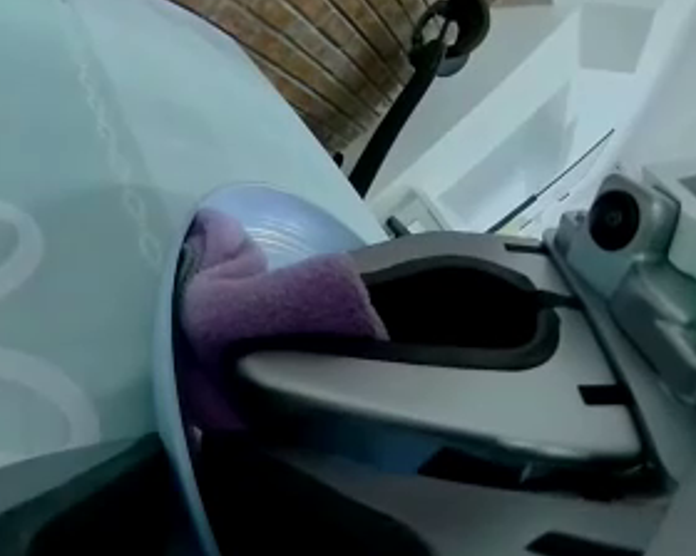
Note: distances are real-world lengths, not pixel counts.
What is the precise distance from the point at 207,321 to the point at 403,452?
0.189 ft

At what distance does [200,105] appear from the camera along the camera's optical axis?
28.3cm

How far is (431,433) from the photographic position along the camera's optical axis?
0.275ft

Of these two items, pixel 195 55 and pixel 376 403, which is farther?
pixel 195 55

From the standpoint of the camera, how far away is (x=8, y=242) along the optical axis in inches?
3.50

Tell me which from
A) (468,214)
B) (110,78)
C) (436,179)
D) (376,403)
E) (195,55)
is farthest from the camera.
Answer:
(468,214)

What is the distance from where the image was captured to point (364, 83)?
99.0cm

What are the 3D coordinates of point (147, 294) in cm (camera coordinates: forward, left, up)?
(13.4, 7.7, -0.8)

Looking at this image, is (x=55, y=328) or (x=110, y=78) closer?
(x=55, y=328)

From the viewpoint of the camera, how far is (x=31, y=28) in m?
0.153

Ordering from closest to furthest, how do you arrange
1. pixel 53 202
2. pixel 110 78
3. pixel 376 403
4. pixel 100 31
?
1. pixel 376 403
2. pixel 53 202
3. pixel 110 78
4. pixel 100 31

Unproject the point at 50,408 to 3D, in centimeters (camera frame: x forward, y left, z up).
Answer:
(8.0, 7.9, -4.0)

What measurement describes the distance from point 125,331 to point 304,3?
2.528 ft

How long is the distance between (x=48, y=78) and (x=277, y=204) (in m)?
0.153

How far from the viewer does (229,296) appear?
0.095m

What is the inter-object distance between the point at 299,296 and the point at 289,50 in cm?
80.7

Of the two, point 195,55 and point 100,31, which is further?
point 195,55

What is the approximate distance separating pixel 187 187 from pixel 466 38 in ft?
2.412

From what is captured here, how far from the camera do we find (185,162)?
0.696 ft

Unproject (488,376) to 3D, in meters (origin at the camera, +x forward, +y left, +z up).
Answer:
(0.095, -0.034, -0.023)

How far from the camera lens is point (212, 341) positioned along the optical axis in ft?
0.309

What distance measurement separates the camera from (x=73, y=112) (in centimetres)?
14.8

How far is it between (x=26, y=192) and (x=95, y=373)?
0.257 ft
